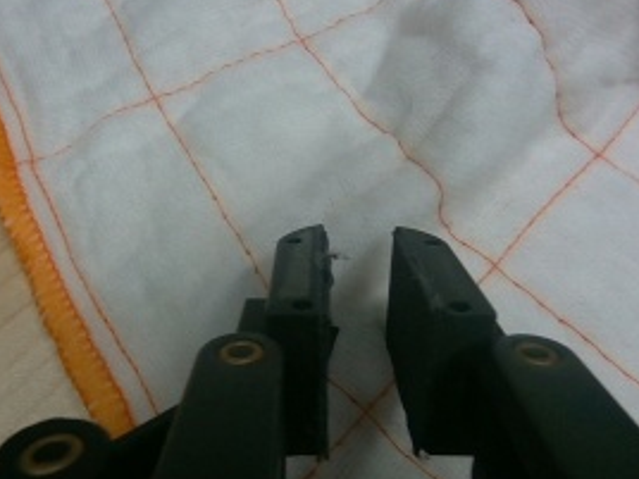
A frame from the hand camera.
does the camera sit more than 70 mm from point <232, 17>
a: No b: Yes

b

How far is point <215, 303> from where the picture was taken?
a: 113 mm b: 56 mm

a

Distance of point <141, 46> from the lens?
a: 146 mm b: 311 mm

a

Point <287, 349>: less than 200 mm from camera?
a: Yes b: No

a

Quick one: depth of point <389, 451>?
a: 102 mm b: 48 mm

a

